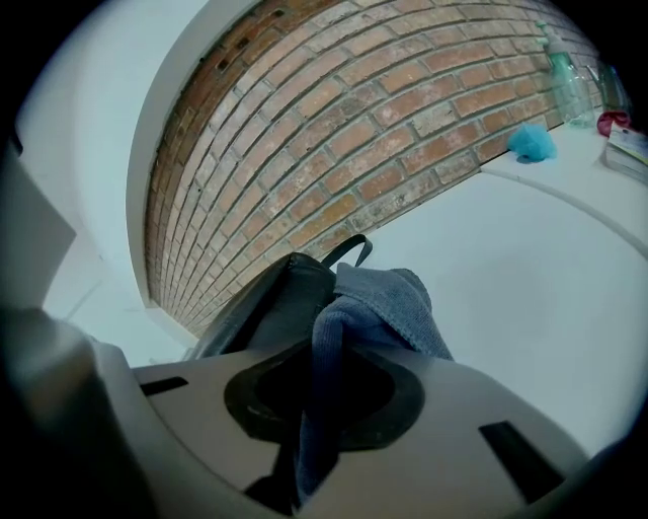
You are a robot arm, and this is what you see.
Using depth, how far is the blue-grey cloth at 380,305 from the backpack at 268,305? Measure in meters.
0.103 m

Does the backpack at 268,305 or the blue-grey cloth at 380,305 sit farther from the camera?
the backpack

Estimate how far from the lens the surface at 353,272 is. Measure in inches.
4.8 in

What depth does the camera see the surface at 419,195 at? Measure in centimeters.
32.0 cm

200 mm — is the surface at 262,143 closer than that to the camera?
nope

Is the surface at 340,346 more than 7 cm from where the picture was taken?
yep

